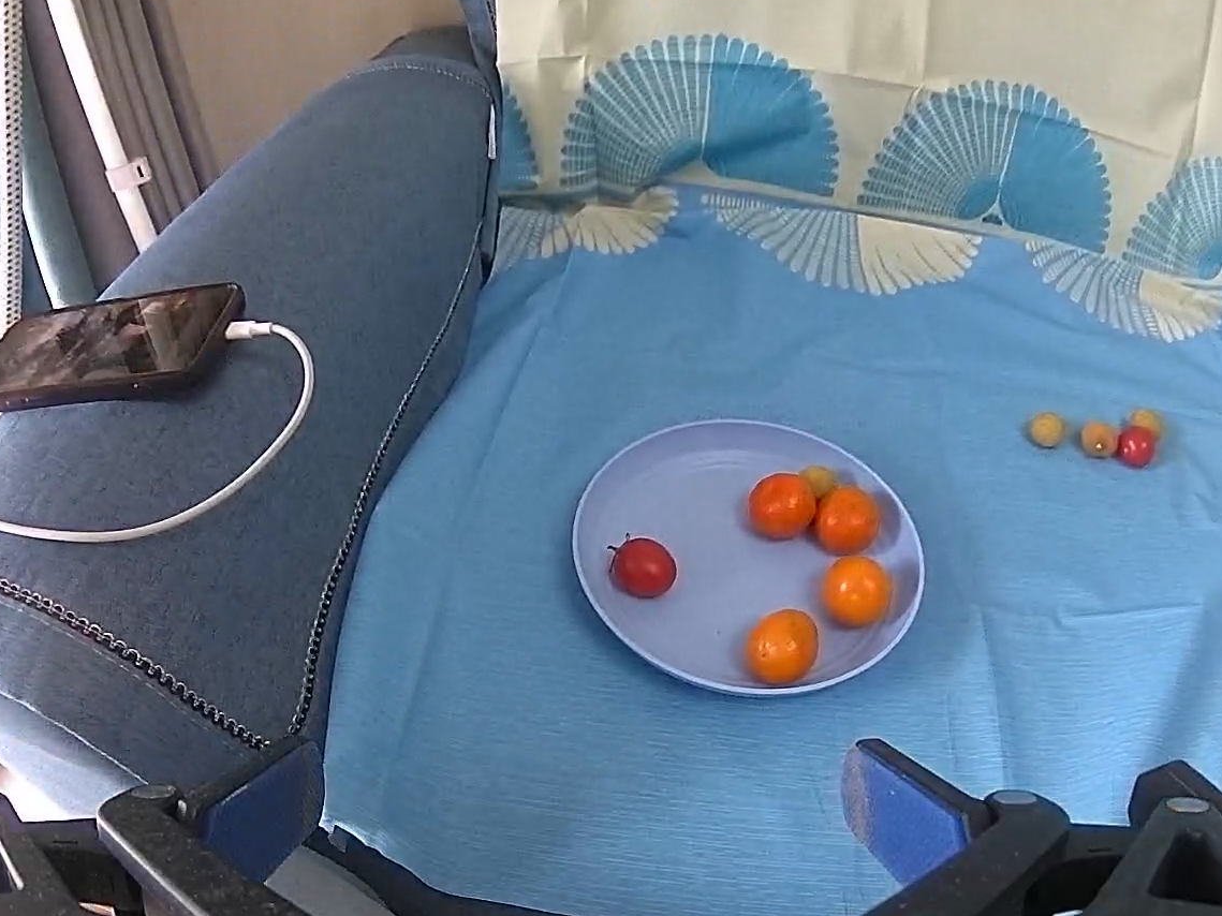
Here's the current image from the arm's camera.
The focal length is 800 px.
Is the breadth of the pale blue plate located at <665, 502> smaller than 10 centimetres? no
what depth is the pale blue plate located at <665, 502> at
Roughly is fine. The range from the camera to the pale blue plate located at <665, 502> is 47 centimetres.
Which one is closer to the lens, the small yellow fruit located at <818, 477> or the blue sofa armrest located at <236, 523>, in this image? Comparing the small yellow fruit located at <818, 477> with the blue sofa armrest located at <236, 523>, the nearer to the camera is the blue sofa armrest.
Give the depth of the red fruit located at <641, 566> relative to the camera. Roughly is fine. The distance between the lens and the red fruit located at <641, 566> is 42 centimetres.
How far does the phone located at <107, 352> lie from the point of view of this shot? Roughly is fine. The phone located at <107, 352> sits 33 centimetres from the camera.
